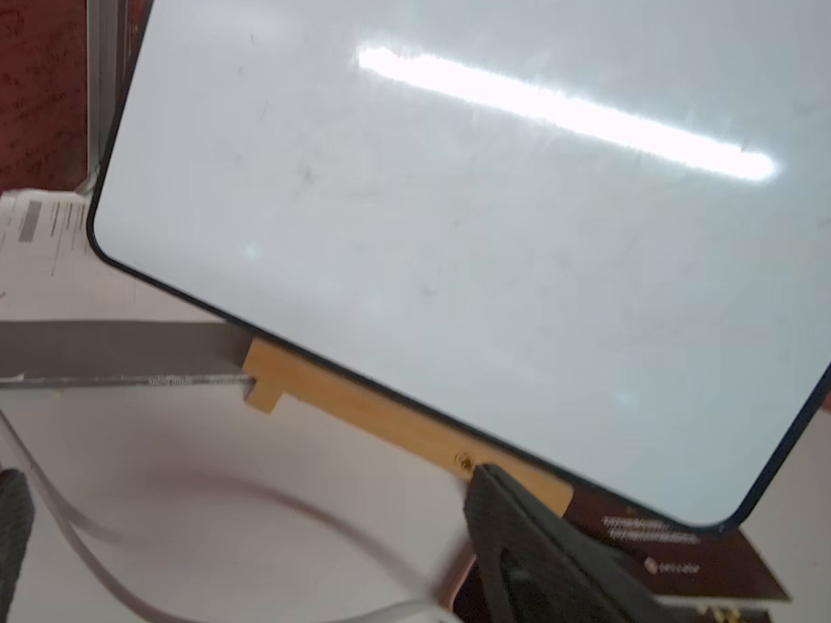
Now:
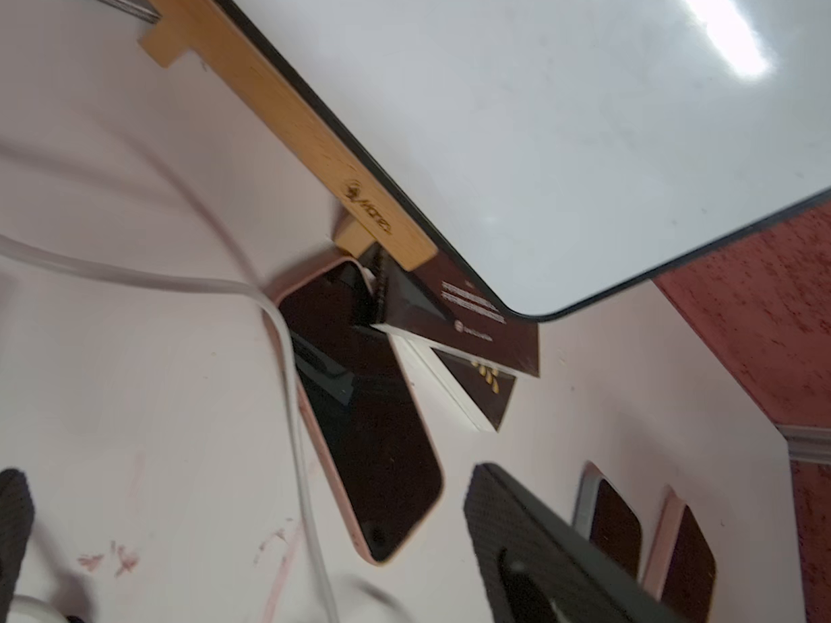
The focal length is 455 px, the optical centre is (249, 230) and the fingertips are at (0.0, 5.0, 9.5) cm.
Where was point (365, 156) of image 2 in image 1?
[464, 427]
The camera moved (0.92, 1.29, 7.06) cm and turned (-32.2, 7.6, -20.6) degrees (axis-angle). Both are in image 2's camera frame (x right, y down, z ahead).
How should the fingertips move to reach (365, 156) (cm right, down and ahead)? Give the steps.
Same point in image 1: (464, 427)
Lens distortion: small, but non-square pixels can throw off triangulation
Estimated depth: about 24.1 cm
Right of the camera: about 6.2 cm
Down from the camera: about -3.7 cm
From the fingertips = (right, down, depth) - fingertips = (6.2, -3.7, 24.1) - (0.0, 5.0, 9.5) = (6.2, -8.7, 14.6) cm
Is that point where the fingertips would close? no
